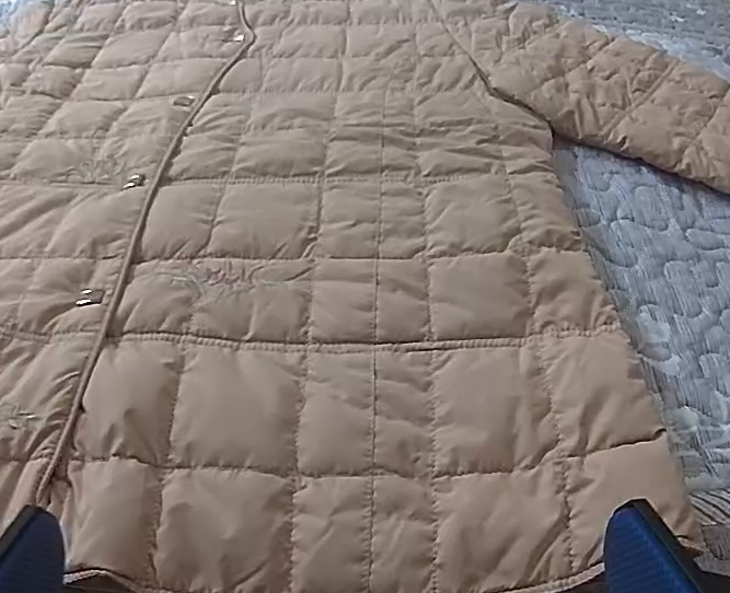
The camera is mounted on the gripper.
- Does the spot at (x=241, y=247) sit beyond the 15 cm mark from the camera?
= Yes.
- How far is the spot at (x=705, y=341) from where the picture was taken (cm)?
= 33
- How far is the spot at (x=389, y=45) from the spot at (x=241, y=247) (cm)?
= 26
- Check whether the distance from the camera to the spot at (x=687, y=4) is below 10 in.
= No.
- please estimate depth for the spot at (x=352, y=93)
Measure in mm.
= 458
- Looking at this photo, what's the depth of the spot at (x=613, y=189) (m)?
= 0.42
